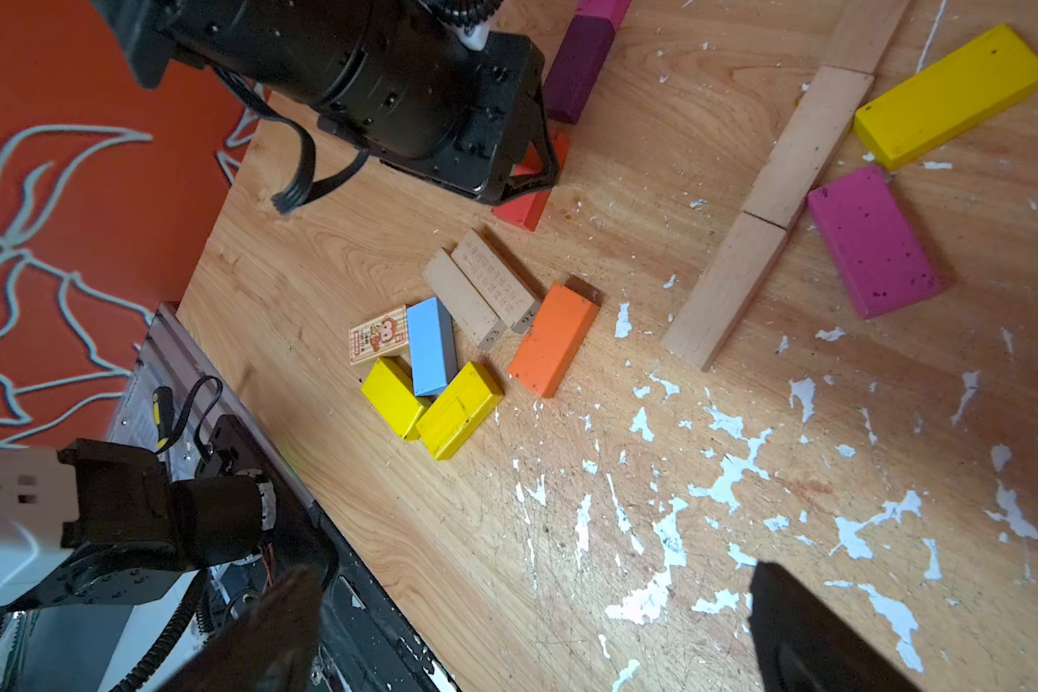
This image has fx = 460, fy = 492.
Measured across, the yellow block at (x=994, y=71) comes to 3 cm.
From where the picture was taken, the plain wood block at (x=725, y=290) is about 23 cm away.
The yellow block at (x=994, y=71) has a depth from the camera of 19 cm.
